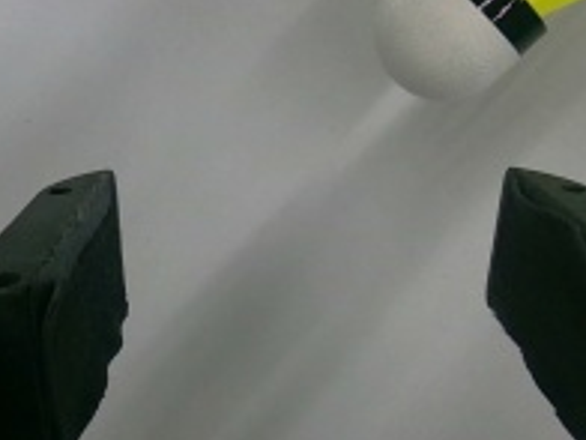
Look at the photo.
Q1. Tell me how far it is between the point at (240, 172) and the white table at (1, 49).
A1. About 6.5cm apart.

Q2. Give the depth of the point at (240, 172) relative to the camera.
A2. Close to 15.7cm.

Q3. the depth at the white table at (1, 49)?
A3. 15.4cm.

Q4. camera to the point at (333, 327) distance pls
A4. 15.5cm.

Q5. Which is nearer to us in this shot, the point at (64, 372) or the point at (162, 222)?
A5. The point at (64, 372) sits closer.

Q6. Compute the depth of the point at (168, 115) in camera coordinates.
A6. Looks like 15.7cm.

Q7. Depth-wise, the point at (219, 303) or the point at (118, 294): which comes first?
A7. That would be the point at (118, 294).

